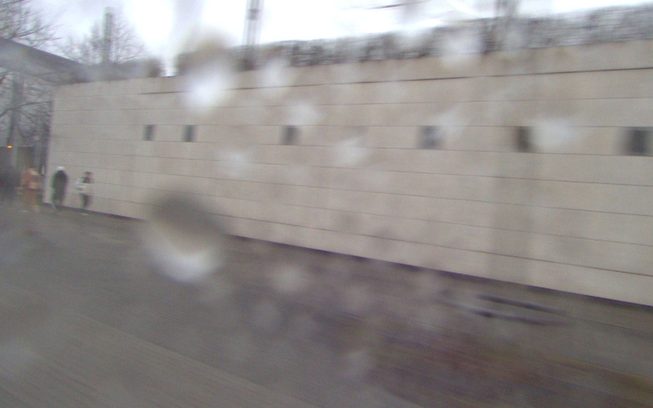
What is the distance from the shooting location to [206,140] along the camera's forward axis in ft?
58.2

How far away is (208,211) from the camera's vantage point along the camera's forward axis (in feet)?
57.1

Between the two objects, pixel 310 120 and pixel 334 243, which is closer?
pixel 334 243

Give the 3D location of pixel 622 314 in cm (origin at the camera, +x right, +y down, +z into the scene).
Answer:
(610, 219, 951)

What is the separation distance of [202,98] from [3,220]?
7.63 meters

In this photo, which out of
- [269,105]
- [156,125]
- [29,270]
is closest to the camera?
[29,270]

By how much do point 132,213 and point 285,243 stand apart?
26.5 ft

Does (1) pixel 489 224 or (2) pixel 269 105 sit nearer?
(1) pixel 489 224

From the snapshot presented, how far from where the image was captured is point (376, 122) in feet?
45.1

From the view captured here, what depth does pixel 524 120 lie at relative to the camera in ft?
16.7

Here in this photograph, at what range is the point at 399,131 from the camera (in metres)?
13.3

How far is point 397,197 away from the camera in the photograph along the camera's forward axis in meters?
13.1

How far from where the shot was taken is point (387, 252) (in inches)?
519

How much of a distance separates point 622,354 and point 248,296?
16.8 feet

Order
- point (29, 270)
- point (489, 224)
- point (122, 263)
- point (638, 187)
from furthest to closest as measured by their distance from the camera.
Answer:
point (489, 224) → point (638, 187) → point (122, 263) → point (29, 270)

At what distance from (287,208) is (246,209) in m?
1.74

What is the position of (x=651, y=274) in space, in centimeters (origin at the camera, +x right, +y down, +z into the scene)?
(676, 140, 960)

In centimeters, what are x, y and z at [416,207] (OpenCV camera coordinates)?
(241, 8, 1280)

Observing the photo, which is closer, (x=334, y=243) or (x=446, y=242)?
(x=446, y=242)

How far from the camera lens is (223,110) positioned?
1734cm

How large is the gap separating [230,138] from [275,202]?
306 cm

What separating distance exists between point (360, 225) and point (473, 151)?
3.73 m

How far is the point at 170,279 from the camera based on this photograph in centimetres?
803
